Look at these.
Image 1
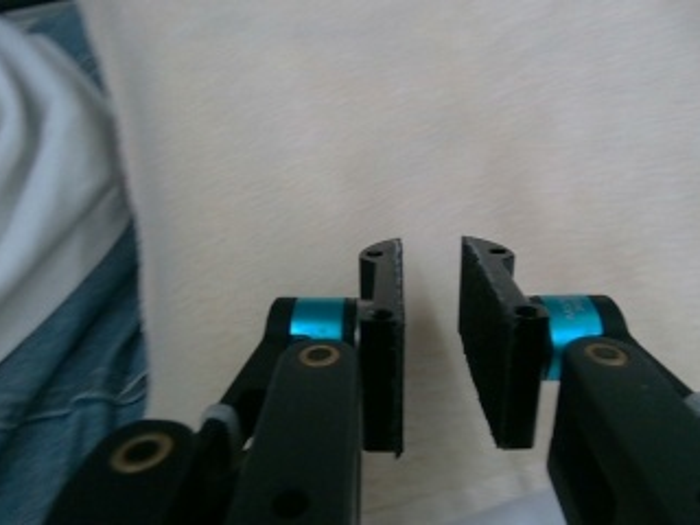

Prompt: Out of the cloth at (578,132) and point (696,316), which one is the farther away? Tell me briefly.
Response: Looks like the cloth at (578,132).

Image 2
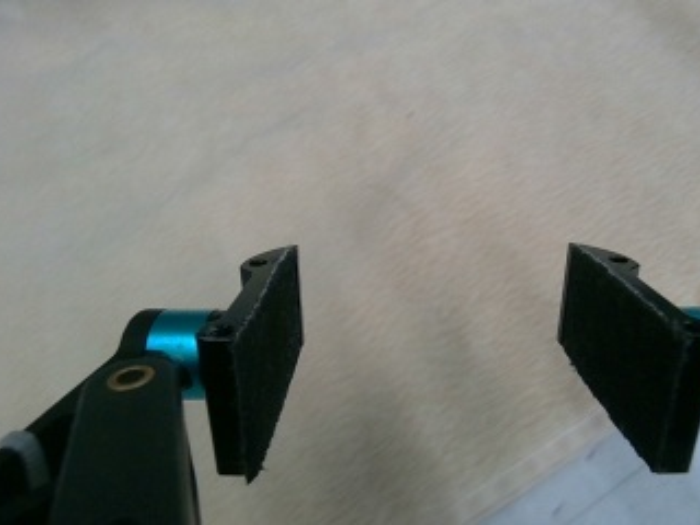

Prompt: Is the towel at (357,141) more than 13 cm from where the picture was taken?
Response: Yes

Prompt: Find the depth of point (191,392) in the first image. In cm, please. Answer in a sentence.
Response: The depth is 14.0 cm.

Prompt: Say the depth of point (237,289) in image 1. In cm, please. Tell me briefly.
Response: Around 15.1 cm.

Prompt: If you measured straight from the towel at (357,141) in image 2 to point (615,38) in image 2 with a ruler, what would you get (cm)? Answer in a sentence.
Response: The distance is about 15.7 cm.

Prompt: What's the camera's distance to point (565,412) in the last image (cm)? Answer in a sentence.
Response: It's 14.2 cm away.

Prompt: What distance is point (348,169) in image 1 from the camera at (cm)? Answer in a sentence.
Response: The camera is 16.5 cm from point (348,169) in image 1.

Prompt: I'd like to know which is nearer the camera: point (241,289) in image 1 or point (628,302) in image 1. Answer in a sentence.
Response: It looks like point (628,302) in image 1 is nearer.

